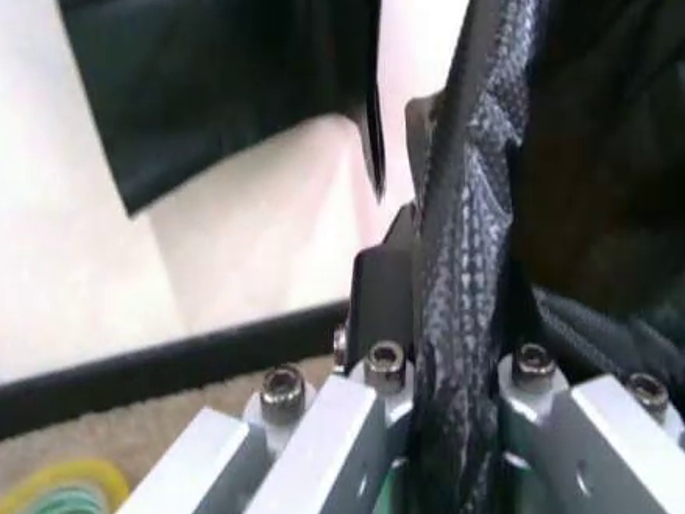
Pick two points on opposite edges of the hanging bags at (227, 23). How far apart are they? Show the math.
True size ~ 20.7 cm
Edges: (68, 38), (377, 9)
Apparent size = sqrt((377 - 68)**2 + (38 - 9)**2) = 310 px
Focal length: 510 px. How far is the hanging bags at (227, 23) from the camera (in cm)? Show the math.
Distance = focal length * true size / apparent size = 510 * 20.7 / 310 = 34.1 cm
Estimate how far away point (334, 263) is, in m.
0.55
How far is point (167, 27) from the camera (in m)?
0.37
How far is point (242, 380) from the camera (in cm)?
56.1
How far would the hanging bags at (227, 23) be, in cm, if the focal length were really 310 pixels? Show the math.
Distance = focal length * true size / apparent size = 310 * 20.7 / 310 = 20.7 cm
